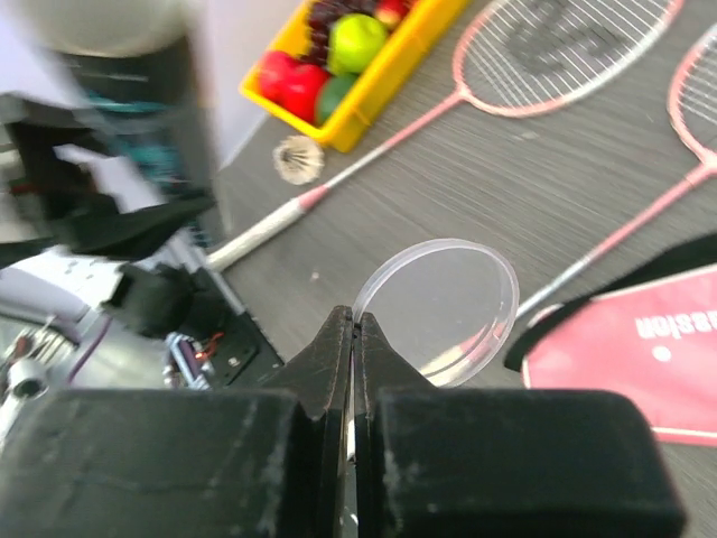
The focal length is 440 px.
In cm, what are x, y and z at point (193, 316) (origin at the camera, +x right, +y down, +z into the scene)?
(-21.2, 6.1, 55.6)

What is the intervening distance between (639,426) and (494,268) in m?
0.150

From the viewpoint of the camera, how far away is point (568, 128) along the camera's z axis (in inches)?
17.68

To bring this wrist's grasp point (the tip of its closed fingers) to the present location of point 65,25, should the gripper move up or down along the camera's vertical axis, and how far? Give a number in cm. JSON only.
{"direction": "up", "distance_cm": 10.9}

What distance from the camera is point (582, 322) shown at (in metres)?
0.358

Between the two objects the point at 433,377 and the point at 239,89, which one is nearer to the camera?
the point at 433,377

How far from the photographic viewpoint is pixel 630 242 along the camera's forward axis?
0.379m

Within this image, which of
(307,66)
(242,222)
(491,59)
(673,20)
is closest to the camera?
(673,20)

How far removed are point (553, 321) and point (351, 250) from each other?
25.4 centimetres

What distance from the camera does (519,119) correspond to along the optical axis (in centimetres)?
48.3

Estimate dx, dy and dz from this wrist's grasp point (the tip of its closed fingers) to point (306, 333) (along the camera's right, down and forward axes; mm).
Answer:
(-62, 60, 380)

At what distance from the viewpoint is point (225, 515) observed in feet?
0.095

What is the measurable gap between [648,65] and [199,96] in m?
0.436

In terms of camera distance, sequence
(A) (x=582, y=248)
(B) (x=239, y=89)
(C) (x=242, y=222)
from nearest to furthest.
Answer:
(A) (x=582, y=248)
(C) (x=242, y=222)
(B) (x=239, y=89)

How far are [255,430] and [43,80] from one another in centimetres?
76.8

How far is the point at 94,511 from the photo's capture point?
29 mm

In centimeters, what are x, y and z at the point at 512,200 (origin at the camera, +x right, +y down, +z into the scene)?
(15.8, -7.1, 45.2)

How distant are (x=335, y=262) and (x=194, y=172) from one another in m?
0.266

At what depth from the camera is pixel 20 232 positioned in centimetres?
28.1

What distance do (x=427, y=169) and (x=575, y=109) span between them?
167mm

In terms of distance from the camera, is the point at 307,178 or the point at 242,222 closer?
the point at 307,178

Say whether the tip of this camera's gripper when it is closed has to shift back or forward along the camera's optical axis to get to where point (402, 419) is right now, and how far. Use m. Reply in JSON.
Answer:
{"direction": "back", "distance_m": 0.115}

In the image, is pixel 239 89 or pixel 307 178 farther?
pixel 239 89

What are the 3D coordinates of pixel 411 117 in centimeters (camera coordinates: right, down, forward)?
(6.7, -19.6, 56.8)

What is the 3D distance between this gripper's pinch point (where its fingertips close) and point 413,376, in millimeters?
61

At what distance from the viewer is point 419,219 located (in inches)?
19.84

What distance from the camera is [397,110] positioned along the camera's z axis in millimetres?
587
